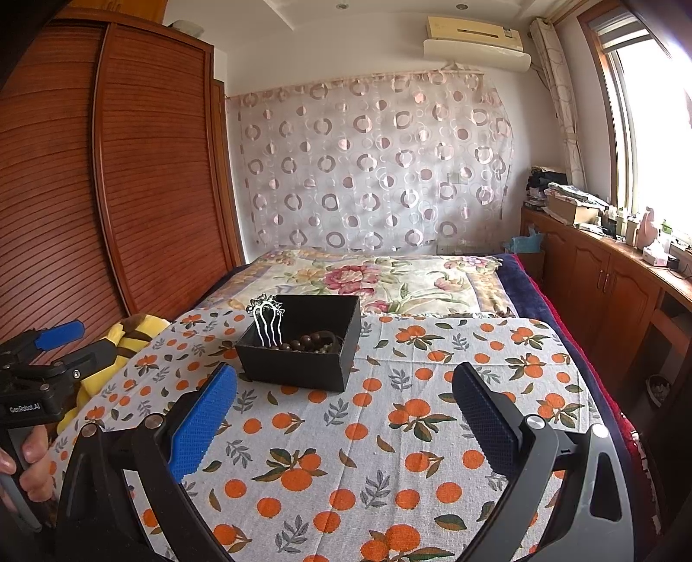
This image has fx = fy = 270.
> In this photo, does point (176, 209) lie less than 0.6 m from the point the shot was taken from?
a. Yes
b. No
b
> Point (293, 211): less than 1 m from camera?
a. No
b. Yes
a
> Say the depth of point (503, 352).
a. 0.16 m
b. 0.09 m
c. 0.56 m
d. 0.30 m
d
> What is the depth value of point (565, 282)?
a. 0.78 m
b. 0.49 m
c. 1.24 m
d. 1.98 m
c
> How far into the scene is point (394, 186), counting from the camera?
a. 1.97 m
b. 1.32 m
a
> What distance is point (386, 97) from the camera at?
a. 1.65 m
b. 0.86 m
a
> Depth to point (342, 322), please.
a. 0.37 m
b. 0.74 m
a
